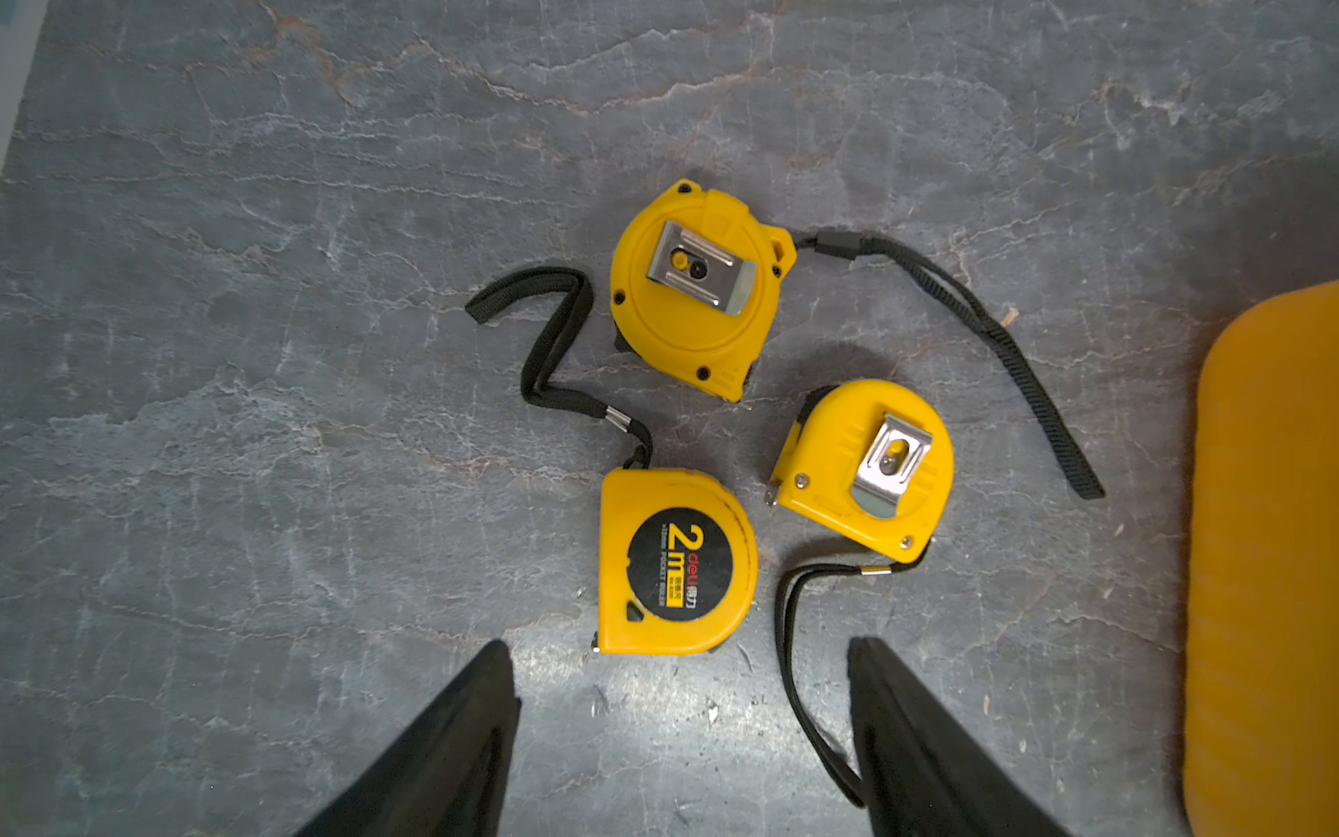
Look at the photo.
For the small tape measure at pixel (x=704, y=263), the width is 6 centimeters.
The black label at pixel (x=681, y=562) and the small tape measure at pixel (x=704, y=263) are 9 centimeters apart.
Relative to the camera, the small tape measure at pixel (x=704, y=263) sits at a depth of 16 centimeters.
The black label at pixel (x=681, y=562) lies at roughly 16 centimeters from the camera.
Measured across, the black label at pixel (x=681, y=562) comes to 3 centimeters.
